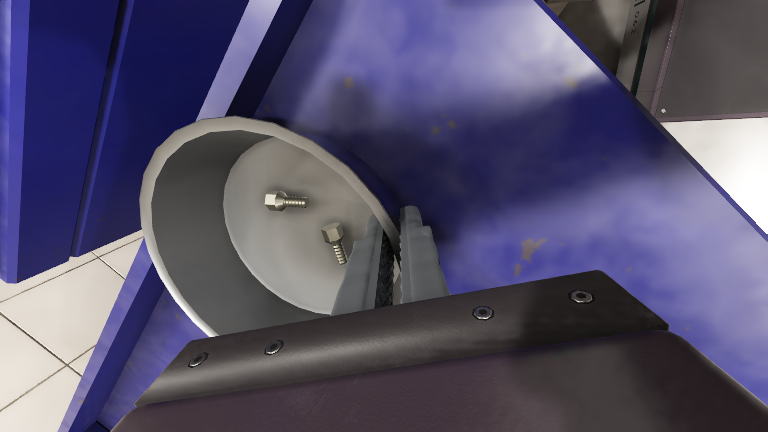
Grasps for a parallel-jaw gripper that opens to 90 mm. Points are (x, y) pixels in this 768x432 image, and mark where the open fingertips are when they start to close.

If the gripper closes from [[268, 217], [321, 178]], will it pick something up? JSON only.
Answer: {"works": true}

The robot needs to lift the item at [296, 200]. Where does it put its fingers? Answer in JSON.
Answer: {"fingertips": [[293, 176], [293, 221]]}

